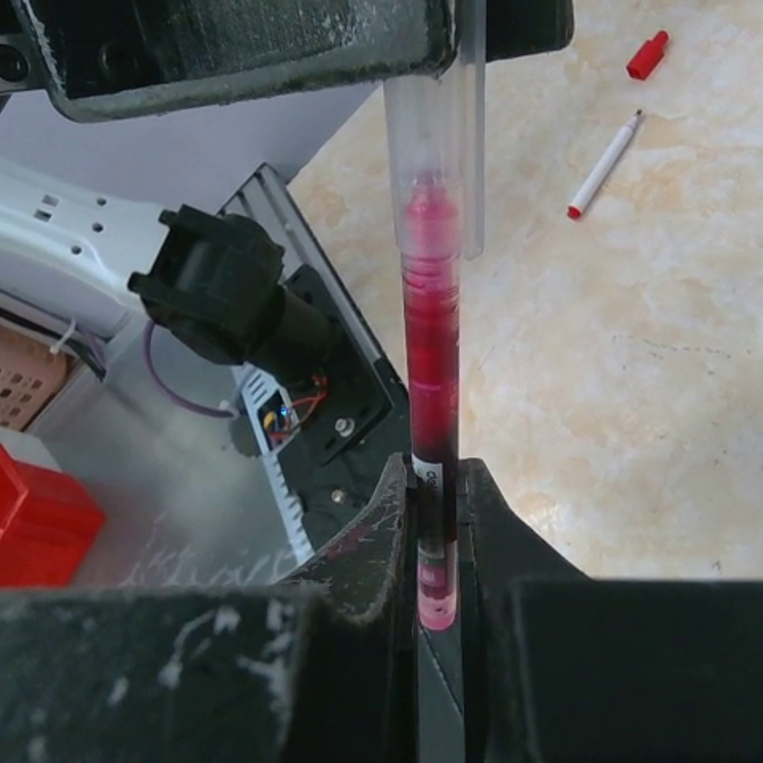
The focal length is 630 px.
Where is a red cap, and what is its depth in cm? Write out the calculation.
Location: (646, 59)
Endpoints: (632, 77), (667, 34)
Size in pixels = √((667 - 632)² + (77 - 34)²) = 55 px
Real size ≈ 3.8 cm
Distance = focal length · real size / size in pixels = 630 · 3.8 / 55 = 43.5 cm
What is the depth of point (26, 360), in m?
0.71
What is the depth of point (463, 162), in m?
0.10
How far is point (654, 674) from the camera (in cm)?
3.2
